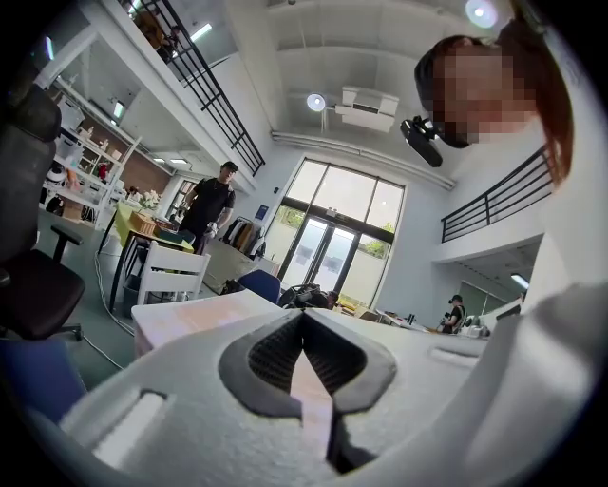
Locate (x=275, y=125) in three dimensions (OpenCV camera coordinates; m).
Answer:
(-0.985, -4.013, 4.182)

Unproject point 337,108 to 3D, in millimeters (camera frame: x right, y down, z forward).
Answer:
(947, -3598, 3069)

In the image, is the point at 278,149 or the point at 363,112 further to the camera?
the point at 278,149

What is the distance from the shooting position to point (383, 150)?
11.896 ft

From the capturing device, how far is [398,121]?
2930 mm

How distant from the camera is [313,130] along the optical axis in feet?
14.393

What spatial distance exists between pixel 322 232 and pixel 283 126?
13.976 ft

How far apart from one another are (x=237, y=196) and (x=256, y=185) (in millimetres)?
763

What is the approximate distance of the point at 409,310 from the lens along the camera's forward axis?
288.4cm

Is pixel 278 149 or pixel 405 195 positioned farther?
pixel 278 149

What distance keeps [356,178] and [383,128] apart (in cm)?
169.7

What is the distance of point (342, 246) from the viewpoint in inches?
152.91

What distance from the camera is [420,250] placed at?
10.371 ft

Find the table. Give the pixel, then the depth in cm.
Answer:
(194, 318), 36.3 cm

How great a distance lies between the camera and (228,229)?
3637 mm

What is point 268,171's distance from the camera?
14.778 ft

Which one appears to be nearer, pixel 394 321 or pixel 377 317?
pixel 394 321

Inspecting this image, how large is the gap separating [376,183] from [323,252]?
2790 millimetres
